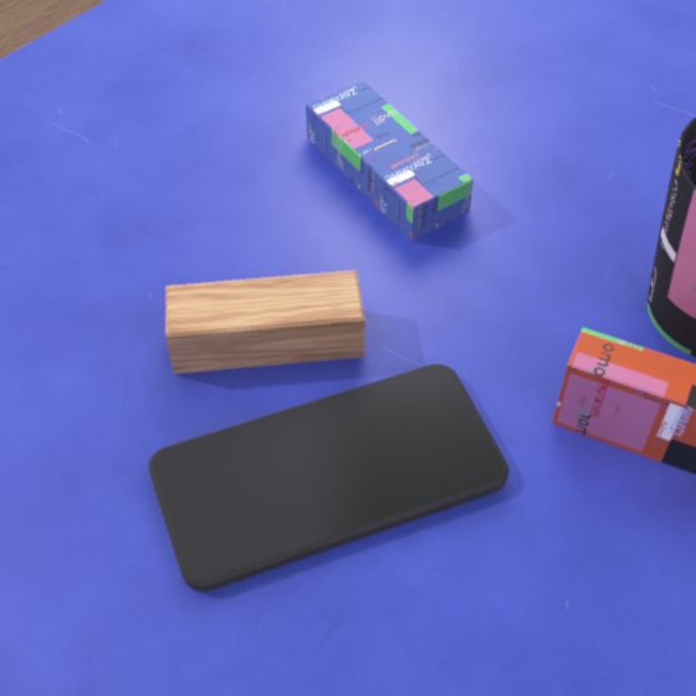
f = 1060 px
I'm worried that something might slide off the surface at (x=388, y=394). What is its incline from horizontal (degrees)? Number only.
0
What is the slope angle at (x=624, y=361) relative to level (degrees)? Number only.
0
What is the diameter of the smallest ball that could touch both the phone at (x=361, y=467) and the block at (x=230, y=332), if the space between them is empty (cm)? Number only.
1.9
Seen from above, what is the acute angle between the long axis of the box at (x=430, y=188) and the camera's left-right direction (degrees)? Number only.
56
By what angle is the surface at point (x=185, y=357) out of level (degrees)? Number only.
90
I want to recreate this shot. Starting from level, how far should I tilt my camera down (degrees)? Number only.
51
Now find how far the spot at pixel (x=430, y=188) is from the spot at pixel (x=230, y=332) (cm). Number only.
13.3
